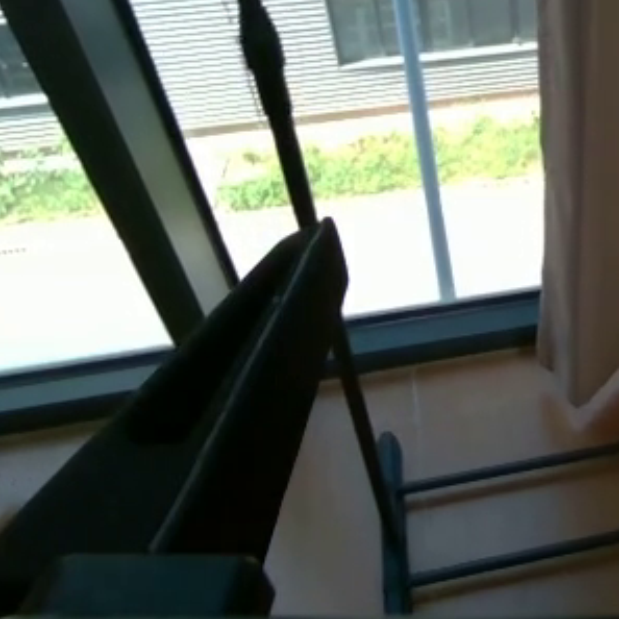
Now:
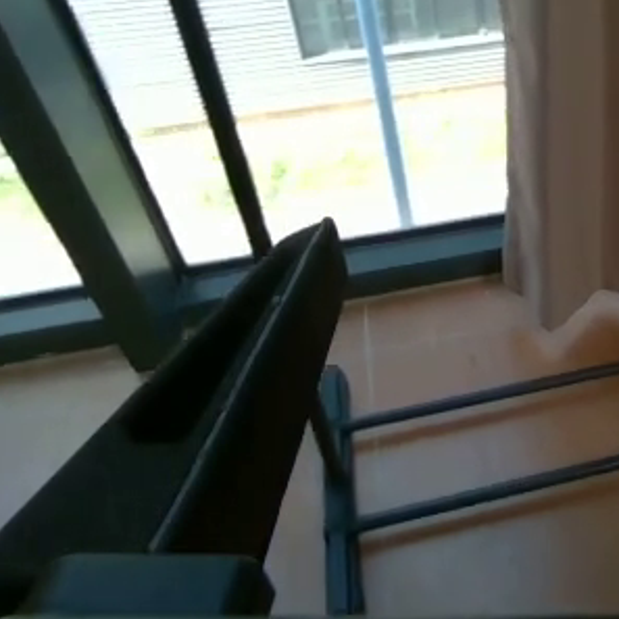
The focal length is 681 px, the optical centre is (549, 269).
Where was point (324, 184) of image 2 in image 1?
[356, 190]
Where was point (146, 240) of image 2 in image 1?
[201, 247]
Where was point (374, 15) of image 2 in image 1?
[411, 23]
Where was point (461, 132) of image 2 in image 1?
[493, 140]
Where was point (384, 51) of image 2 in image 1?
[420, 58]
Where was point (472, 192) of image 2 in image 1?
[501, 194]
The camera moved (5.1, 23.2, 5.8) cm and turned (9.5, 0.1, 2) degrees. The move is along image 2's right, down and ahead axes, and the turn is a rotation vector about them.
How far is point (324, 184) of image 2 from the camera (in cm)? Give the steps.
In image 1: (356, 190)
Lens distortion: small
With the camera's turn undone = (356, 190) rotated by (-9.5, -0.1, -2) degrees = (355, 310)
Parallax in y = 310 - 184 = 126 px
Pixels from centre = 310 - 269 = 41 px
Depth = (focal length * move down - pixels from centre * move ahead) / parallax = (681 * 23.2 - 41 * 5.8) / 126 = (15799.2 - 237.8) / 126 = 15561.4 / 126 = 123.5 cm
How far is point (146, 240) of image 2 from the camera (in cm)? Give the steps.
In image 1: (201, 247)
Lens distortion: small
With the camera's turn undone = (201, 247) rotated by (-9.5, -0.1, -2) degrees = (197, 373)
Parallax in y = 373 - 240 = 133 px
Pixels from centre = 373 - 269 = 104 px
Depth = (focal length * move down - pixels from centre * move ahead) / parallax = (681 * 23.2 - 104 * 5.8) / 133 = (15799.2 - 603.2) / 133 = 15196 / 133 = 114.3 cm
